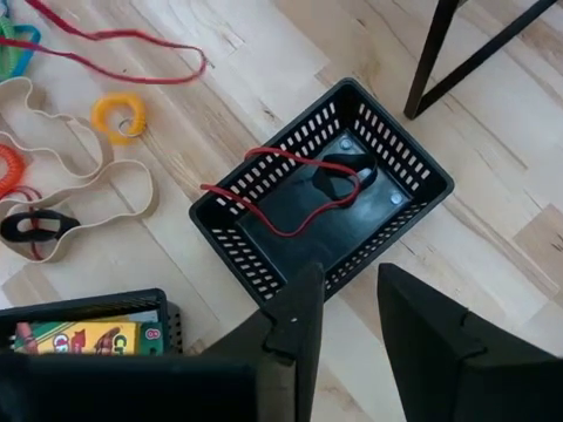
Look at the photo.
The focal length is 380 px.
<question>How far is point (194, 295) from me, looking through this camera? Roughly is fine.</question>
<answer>roughly 0.32 metres</answer>
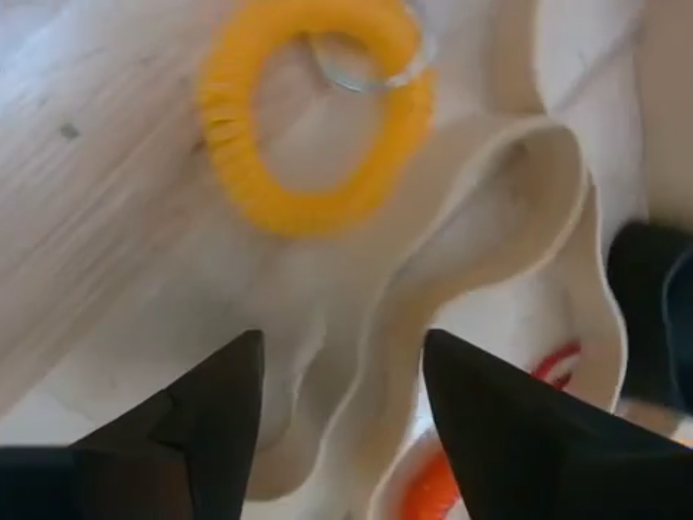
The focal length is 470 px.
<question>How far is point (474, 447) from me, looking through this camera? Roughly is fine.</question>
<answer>roughly 0.08 metres</answer>
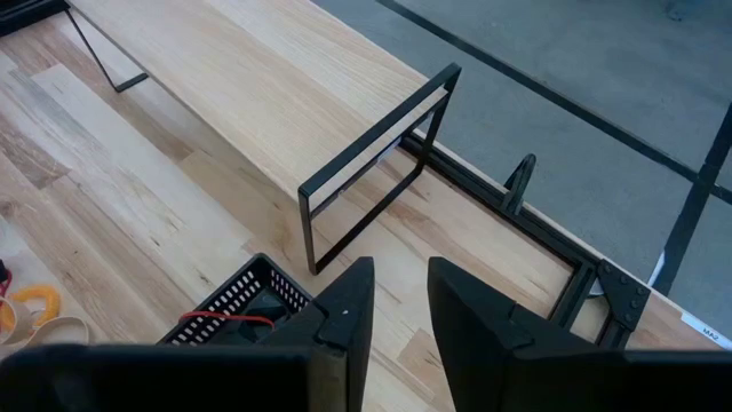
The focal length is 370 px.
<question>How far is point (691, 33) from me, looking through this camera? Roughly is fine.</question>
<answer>roughly 2.24 metres</answer>
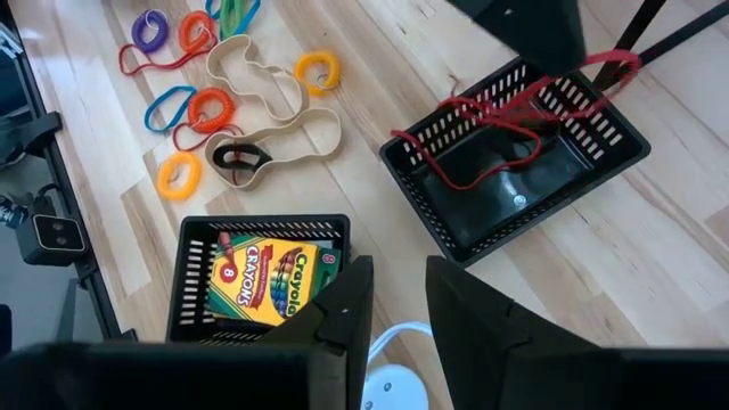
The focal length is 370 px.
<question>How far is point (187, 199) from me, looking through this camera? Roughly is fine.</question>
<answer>roughly 0.39 metres</answer>
